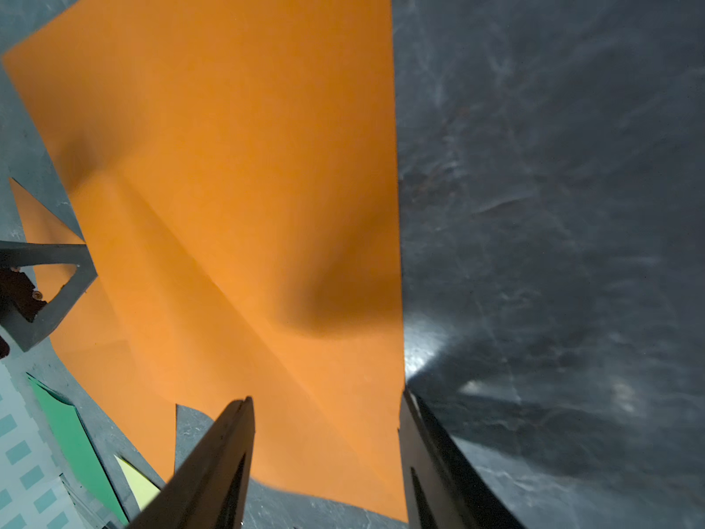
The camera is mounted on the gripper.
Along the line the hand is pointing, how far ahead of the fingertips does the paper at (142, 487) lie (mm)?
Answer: Along the tool axis, the paper at (142, 487) sits beyond the tool tip by 108 mm.
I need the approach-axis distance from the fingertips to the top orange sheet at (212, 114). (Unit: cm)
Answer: Looking down the gripper's axis, the fingertips are behind the top orange sheet at (212, 114) by 4 cm.
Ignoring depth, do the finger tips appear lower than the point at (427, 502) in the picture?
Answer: No.
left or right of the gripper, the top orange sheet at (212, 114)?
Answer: The top orange sheet at (212, 114) lies to the gripper's left.
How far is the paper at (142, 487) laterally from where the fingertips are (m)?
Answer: The lateral move that lines the hand up with the paper at (142, 487) is 0.18 m to the left.
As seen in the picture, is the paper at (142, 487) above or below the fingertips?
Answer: In the picture, the paper at (142, 487) is below the fingertips.
